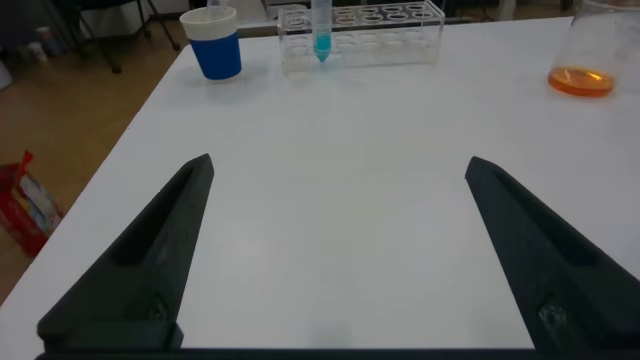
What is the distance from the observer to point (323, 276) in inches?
9.82

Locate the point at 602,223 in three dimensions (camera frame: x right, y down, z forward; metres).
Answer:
(0.243, 0.038, 0.270)

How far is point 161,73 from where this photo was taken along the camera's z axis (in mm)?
2230

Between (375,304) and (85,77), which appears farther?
(85,77)

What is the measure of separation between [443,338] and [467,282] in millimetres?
49

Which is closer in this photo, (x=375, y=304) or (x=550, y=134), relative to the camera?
(x=375, y=304)

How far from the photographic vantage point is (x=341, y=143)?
14.49 inches

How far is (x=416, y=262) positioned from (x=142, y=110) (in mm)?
403

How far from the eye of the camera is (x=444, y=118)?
392mm

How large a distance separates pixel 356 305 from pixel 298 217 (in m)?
0.095

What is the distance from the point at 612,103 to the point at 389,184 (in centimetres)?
32.0

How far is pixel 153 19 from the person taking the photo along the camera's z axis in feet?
10.145

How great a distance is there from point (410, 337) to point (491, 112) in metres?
0.303

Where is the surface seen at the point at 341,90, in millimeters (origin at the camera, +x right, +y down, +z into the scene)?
(38, -124, 454)

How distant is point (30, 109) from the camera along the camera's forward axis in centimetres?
196.7

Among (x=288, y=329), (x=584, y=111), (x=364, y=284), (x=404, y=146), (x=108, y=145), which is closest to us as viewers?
(x=288, y=329)

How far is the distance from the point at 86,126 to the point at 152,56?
0.938 m

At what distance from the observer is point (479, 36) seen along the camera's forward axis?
0.568 m

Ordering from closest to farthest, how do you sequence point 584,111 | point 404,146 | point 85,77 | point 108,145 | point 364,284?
point 364,284, point 404,146, point 584,111, point 108,145, point 85,77

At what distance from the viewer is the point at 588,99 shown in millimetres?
405

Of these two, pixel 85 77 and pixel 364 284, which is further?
pixel 85 77

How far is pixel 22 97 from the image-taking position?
6.883ft

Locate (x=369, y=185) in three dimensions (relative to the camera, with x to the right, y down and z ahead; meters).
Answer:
(0.054, 0.006, 0.317)
